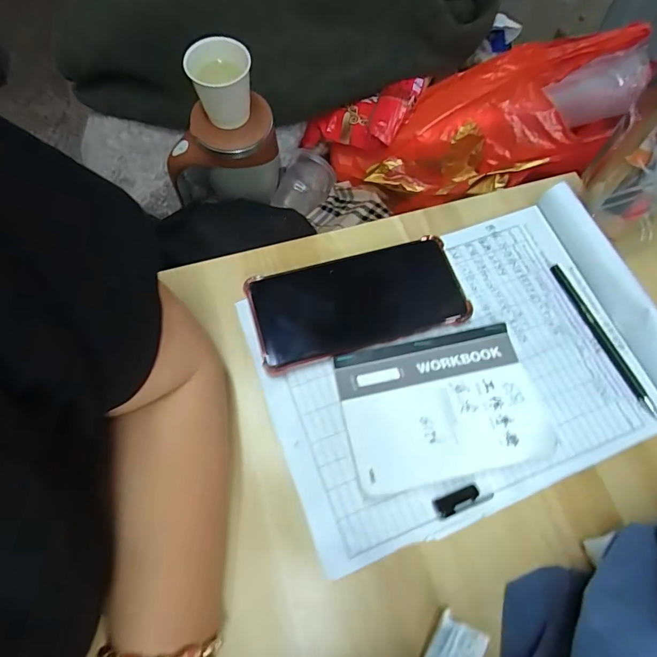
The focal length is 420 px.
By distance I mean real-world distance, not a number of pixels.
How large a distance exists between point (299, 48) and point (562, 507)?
0.549m

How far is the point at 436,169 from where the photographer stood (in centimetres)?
48.7

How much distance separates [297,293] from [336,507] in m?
0.154

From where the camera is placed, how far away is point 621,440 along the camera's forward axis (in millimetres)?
308

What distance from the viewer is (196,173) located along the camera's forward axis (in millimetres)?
509

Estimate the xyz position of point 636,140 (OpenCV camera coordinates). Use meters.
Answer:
(0.228, -0.139, 0.311)

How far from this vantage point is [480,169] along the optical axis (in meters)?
0.468

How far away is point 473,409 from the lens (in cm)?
29.9

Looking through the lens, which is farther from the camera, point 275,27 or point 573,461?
point 275,27

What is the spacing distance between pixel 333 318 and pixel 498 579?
207 mm

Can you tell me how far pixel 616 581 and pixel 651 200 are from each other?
289 millimetres

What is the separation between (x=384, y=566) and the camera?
287mm

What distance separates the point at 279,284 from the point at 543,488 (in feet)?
0.788

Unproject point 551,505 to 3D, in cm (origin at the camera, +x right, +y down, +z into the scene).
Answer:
(15.4, 12.2, 29.1)

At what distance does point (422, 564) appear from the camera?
0.285 m

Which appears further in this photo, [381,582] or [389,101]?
[389,101]

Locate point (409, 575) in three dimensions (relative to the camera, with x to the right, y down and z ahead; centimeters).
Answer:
(5.4, 16.6, 28.2)

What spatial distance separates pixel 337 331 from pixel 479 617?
8.13 inches

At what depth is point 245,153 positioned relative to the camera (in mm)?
447

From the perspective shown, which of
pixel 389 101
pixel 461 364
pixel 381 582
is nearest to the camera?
pixel 381 582

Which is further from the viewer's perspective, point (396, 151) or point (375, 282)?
point (396, 151)

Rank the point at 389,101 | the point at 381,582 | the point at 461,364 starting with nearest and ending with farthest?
the point at 381,582, the point at 461,364, the point at 389,101

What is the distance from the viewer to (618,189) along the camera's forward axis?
0.348 meters
